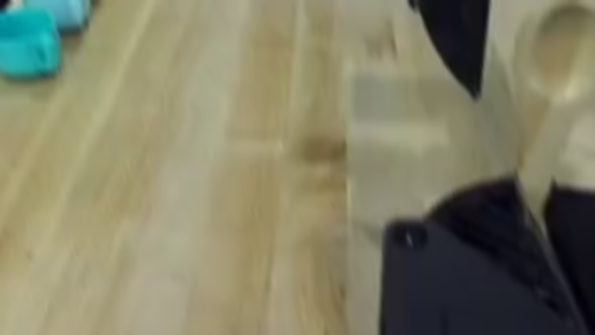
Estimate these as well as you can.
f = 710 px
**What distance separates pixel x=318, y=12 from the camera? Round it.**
About 0.68m

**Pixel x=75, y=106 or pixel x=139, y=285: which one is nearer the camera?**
Pixel x=139, y=285

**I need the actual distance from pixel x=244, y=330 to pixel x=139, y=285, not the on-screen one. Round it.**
About 0.07m

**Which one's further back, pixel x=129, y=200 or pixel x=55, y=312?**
Pixel x=129, y=200

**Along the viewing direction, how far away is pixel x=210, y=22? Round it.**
About 0.67m

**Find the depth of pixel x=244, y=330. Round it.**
About 0.40m

